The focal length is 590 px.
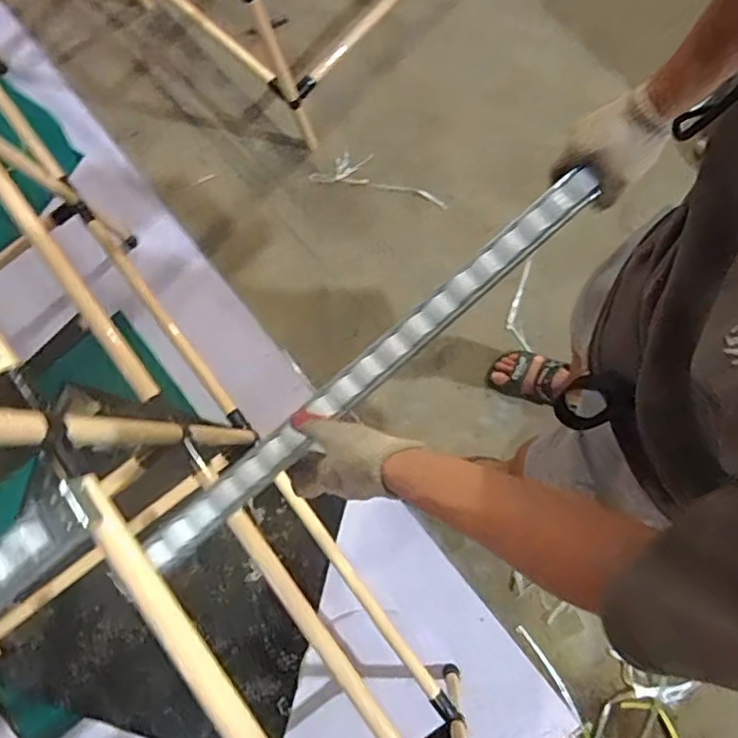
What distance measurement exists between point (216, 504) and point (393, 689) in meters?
0.91

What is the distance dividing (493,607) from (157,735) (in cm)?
87.3

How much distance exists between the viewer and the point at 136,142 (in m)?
1.63

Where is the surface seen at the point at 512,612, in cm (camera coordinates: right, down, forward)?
(33.8, 57.7, 139.8)

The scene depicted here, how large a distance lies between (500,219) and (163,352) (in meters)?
0.92

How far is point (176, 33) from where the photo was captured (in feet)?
5.46

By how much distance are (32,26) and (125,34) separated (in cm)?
33.9

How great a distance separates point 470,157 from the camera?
1551mm

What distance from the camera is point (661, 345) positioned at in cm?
45.2

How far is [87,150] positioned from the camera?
63.46 inches

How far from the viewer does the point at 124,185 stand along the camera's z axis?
1558mm

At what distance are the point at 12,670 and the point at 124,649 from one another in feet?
1.09

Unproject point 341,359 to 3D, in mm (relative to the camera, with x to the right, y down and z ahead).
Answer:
(-69, -25, 1507)

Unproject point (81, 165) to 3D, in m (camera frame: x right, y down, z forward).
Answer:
(-0.769, -0.545, 1.580)

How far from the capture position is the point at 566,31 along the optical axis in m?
1.56

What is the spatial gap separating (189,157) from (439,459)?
1.38 meters

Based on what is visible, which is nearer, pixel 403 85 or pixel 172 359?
pixel 172 359

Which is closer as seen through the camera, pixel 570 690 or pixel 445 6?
pixel 570 690

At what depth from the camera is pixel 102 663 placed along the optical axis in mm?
1405

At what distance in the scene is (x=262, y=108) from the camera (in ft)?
5.19

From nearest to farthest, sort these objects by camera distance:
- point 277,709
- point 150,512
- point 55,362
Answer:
point 150,512 < point 277,709 < point 55,362

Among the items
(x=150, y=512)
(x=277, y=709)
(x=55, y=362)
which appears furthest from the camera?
(x=55, y=362)
